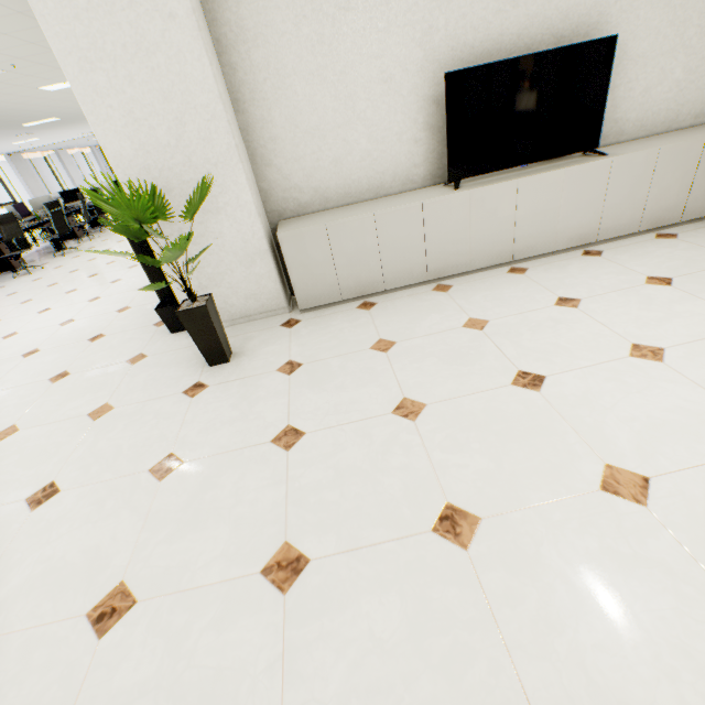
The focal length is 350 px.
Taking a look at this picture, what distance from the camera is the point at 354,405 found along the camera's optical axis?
2252 millimetres

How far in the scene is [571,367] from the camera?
2.18 meters

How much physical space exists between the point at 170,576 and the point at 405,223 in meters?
2.98

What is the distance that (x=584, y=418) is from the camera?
6.06 ft

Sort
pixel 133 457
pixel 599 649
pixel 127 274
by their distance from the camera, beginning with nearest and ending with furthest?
pixel 599 649 → pixel 133 457 → pixel 127 274

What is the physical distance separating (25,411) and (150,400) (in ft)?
3.88

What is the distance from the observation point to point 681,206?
3447 millimetres

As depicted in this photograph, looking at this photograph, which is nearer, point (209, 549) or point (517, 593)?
point (517, 593)

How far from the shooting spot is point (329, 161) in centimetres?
328

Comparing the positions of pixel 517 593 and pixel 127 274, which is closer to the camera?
pixel 517 593

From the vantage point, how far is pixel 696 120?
3.54 m

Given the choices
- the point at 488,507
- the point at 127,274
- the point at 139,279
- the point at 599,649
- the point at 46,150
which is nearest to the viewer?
the point at 599,649

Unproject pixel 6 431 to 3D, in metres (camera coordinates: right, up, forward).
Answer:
(-2.70, -0.61, 2.75)

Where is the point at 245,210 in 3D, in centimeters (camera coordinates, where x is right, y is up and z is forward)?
(-93, 122, 304)

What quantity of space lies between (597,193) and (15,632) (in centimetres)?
487

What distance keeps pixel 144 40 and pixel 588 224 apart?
12.9 ft

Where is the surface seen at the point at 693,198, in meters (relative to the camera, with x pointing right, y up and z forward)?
(3.31, 1.49, 3.42)

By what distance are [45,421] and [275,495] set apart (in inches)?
88.2

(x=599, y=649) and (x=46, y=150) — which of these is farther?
(x=46, y=150)

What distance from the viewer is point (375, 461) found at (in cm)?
187

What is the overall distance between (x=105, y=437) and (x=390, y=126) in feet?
11.3

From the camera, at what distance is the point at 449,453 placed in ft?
5.97

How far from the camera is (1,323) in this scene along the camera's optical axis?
510cm
